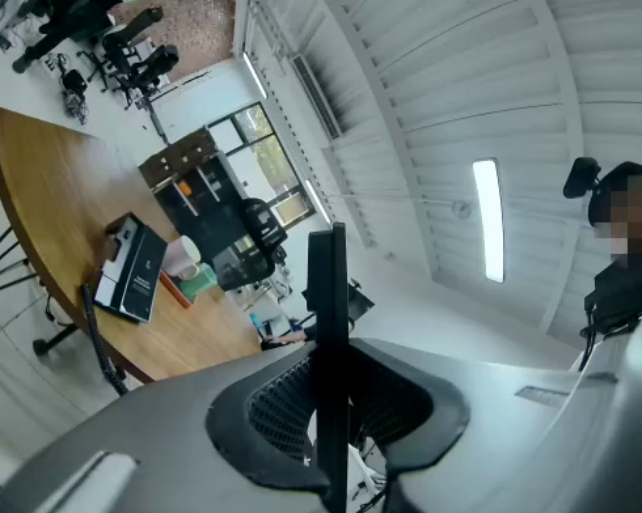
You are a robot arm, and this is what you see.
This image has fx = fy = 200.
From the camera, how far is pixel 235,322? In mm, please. About 767 mm.
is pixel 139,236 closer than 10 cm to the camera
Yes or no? no
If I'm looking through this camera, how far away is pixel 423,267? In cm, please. Approximately 290.9 cm.
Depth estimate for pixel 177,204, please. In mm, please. Roughly 1816 mm from the viewpoint.
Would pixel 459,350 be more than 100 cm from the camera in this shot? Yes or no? yes
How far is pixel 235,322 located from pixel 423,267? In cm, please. Looks like 290.1 cm.
